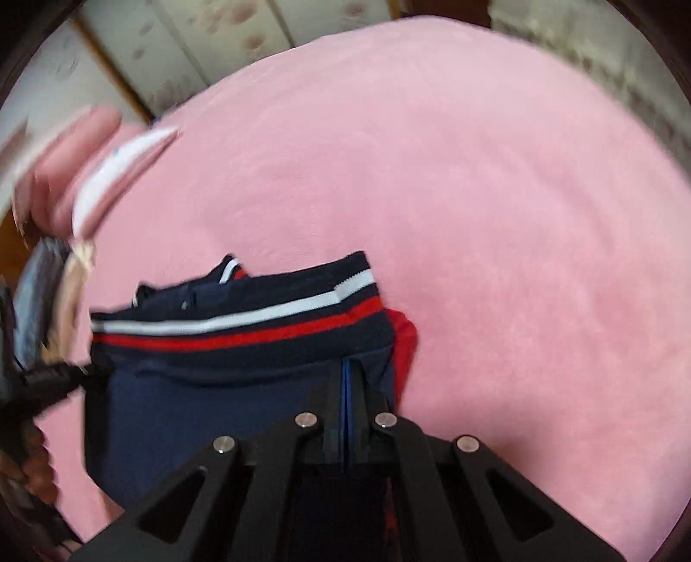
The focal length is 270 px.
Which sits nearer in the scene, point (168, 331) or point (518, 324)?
point (518, 324)

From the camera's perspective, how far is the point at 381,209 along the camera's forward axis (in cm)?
16.6

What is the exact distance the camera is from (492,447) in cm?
9.1

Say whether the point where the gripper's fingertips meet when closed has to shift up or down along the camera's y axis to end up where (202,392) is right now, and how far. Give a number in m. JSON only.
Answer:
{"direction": "down", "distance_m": 0.025}

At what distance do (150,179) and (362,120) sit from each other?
49.5 cm

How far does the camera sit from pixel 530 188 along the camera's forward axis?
0.441 ft

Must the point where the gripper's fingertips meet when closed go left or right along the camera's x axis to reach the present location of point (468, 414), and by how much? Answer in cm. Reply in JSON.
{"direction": "right", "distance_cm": 5.4}

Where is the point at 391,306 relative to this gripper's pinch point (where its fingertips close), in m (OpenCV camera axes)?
(0.023, -0.031, 0.008)

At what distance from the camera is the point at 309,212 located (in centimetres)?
18.7

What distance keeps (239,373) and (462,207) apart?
16.8cm

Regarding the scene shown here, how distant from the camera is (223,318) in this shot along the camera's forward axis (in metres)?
0.16

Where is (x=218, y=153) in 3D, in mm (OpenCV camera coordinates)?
(-185, -207, 310)

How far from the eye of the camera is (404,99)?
8.91 inches

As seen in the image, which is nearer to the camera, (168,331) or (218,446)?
(218,446)

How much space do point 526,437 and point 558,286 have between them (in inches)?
3.08

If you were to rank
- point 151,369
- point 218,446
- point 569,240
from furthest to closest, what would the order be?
1. point 151,369
2. point 569,240
3. point 218,446

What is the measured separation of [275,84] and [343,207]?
1.654ft

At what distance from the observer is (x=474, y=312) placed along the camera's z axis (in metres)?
0.12

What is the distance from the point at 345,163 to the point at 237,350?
0.17m

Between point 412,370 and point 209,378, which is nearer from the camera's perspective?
point 412,370

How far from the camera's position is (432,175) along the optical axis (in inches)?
6.46

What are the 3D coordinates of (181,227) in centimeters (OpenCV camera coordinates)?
(-18.3, -7.7, 24.6)

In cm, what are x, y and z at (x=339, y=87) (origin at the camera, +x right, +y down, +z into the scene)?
(-0.9, -30.4, 29.5)

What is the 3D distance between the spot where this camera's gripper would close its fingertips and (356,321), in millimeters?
25

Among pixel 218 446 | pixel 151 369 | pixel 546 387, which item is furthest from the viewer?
pixel 151 369

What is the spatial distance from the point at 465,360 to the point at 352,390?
57mm

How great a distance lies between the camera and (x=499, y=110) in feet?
0.58
